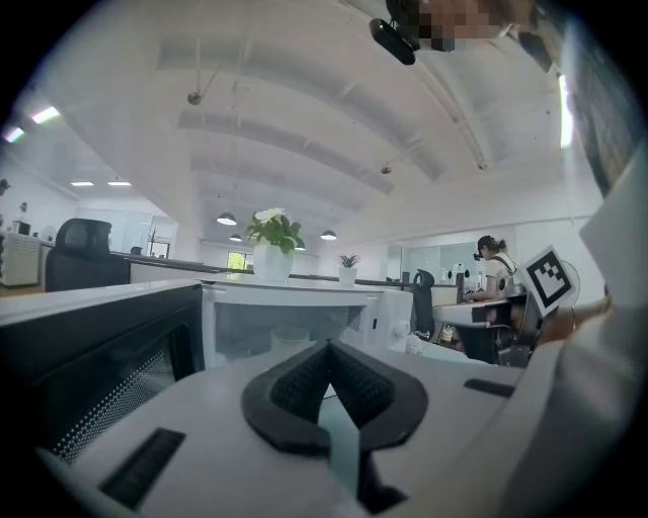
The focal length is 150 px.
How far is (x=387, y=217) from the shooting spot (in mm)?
4035

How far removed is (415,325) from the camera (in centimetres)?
107.8

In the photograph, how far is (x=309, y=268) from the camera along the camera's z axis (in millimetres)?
6204

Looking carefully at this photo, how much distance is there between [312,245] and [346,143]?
4101 millimetres

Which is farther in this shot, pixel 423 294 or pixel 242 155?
pixel 242 155

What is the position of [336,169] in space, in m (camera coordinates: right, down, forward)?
(0.251, -2.108, 3.253)

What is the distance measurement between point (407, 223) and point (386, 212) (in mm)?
744

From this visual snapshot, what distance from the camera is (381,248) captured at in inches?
169.21

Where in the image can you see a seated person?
(496, 267)

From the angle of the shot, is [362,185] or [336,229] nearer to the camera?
[362,185]

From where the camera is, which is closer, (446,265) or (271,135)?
(271,135)

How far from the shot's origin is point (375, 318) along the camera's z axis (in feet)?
1.040

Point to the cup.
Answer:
(291, 340)

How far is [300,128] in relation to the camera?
93.60 inches

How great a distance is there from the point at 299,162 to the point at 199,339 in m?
3.938

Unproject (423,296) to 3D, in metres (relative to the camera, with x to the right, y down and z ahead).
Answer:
(0.823, 0.314, 1.141)

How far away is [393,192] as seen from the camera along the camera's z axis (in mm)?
3893

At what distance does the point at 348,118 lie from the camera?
2.069m

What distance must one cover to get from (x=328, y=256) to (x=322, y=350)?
224.90 inches
